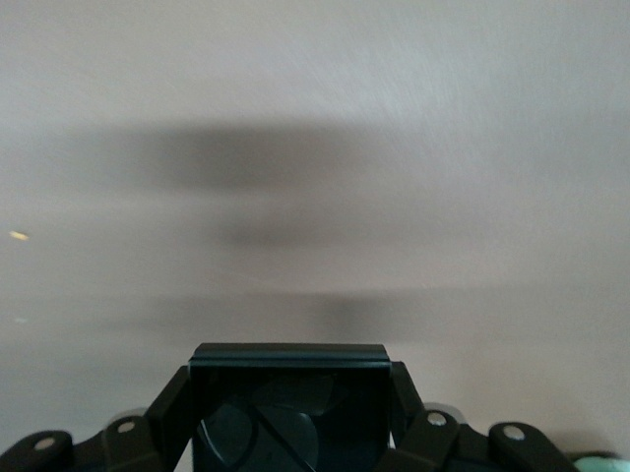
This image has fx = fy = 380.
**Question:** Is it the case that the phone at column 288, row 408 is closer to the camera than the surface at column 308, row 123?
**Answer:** yes

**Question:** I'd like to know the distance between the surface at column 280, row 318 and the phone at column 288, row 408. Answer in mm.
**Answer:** about 77 millimeters

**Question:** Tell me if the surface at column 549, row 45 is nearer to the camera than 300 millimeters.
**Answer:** yes

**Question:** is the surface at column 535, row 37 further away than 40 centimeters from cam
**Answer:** no

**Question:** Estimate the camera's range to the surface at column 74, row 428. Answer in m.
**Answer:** about 0.233 meters

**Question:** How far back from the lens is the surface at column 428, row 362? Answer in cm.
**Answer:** about 21.7 centimeters

